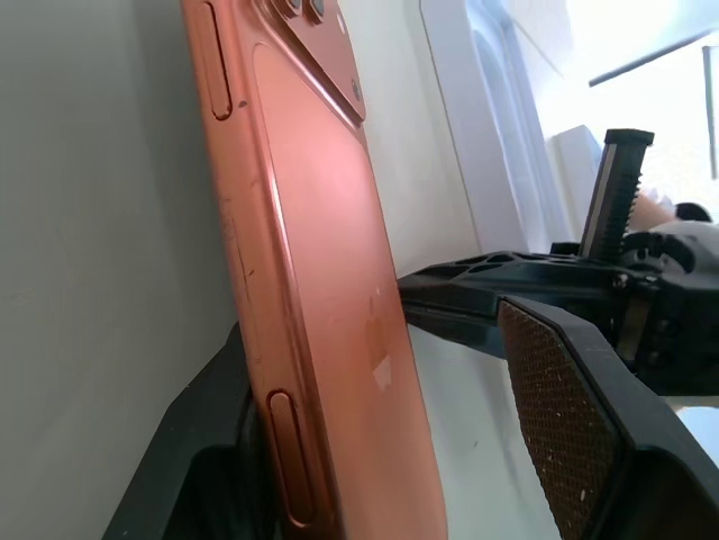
The depth of the spot at pixel column 221, row 118 is 6.6 centimetres.
From the viewpoint of this photo, the spot at pixel column 566, row 261 is 14.9 centimetres away.
From the camera's viewpoint, the farther of the spot at pixel column 283, row 476 and the spot at pixel column 676, row 395 is the spot at pixel column 676, row 395.
From the lens, the spot at pixel column 454, row 447 is about 15.7 centimetres away.
The distance from the camera to the spot at pixel column 181, row 297 comes out to 8.2 centimetres.
In the real scene, the spot at pixel column 454, row 447 and the spot at pixel column 181, row 297 are separated by 11.5 centimetres, point to point.
The distance from the spot at pixel column 283, row 476 to the spot at pixel column 676, row 395 is 13.1 centimetres.
